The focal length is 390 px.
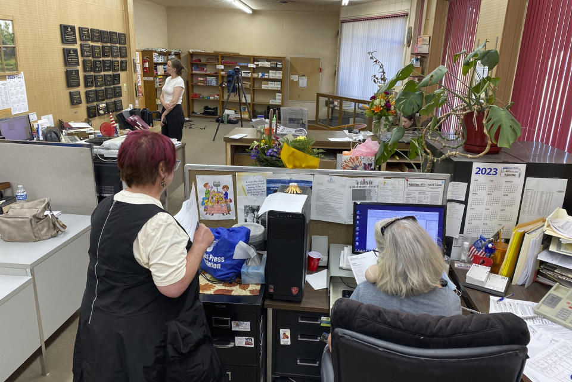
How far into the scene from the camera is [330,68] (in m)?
10.2

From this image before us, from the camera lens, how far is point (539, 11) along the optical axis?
304 cm

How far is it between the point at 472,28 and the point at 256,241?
4.17 m

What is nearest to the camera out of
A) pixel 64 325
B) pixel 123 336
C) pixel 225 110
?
pixel 123 336

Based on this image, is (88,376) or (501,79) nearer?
(88,376)

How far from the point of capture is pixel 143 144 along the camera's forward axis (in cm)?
133

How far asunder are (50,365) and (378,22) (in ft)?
24.9

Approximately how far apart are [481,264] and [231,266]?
1261mm

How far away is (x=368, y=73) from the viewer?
8164 mm

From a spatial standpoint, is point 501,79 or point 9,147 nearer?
point 9,147

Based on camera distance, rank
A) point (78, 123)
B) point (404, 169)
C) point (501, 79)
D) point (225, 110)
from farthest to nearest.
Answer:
point (225, 110)
point (78, 123)
point (404, 169)
point (501, 79)

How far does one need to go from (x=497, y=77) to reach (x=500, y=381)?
63.2 inches

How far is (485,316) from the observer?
1010 mm

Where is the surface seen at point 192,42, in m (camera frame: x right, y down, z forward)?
(-2.53, -4.04, 10.66)

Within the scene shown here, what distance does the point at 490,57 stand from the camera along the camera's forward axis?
2010 millimetres

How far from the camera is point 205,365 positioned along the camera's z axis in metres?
1.45

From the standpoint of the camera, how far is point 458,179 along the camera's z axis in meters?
2.06

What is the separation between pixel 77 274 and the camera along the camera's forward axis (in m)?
2.58

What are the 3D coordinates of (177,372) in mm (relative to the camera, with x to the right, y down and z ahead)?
(-390, 649, 1407)

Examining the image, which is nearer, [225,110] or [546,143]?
[546,143]

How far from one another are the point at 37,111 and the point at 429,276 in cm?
458

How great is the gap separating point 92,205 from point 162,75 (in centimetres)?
767

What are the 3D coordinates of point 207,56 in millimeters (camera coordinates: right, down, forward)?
(-2131, -3626, 10586)
